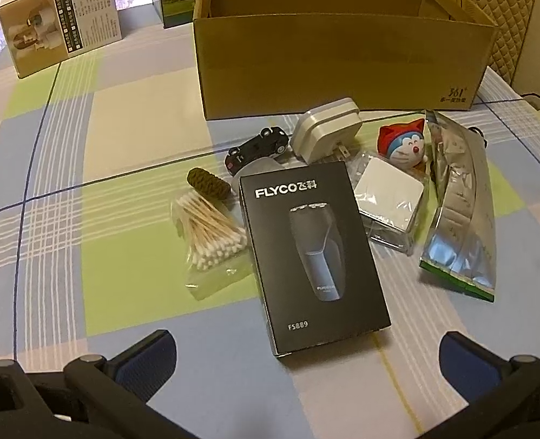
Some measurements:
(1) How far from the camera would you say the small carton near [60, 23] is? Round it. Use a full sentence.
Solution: The estimated depth of the small carton near [60, 23] from the camera is 50 centimetres.
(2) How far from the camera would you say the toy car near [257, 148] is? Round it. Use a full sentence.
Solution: The estimated depth of the toy car near [257, 148] from the camera is 40 centimetres.
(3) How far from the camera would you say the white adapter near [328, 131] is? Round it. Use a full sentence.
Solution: The estimated depth of the white adapter near [328, 131] from the camera is 36 centimetres.
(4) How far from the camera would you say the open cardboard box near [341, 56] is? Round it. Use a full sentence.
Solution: The estimated depth of the open cardboard box near [341, 56] from the camera is 39 centimetres.
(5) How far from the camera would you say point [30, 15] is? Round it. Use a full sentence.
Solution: The estimated depth of point [30, 15] from the camera is 46 centimetres.
